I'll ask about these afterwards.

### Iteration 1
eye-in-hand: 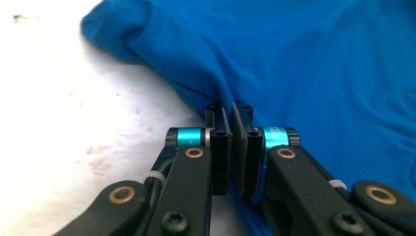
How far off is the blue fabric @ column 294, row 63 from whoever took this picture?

5.9 in


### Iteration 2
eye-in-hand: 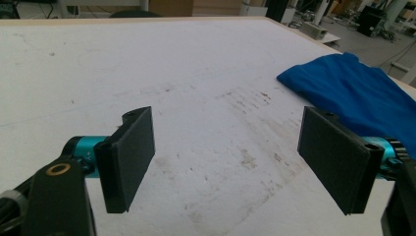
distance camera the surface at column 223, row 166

7.1 in

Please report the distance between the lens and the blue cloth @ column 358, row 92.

12.3 in

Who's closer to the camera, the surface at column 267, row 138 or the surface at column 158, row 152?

the surface at column 158, row 152

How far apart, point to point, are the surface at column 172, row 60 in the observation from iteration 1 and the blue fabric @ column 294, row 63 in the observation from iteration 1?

3.7 in

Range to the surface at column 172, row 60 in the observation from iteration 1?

4.0 in

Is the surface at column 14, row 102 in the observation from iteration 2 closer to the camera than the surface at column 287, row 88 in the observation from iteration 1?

no

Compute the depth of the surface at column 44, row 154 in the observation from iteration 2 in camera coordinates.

6.1 in

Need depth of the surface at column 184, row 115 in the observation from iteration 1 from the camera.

4.5 in

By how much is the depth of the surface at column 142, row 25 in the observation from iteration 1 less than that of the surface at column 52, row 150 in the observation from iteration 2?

2.2 in

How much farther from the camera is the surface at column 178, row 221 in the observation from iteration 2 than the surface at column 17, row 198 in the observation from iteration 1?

2.3 in

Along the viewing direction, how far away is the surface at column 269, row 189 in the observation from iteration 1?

2.9 in

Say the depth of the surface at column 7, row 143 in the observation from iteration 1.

3.5 in

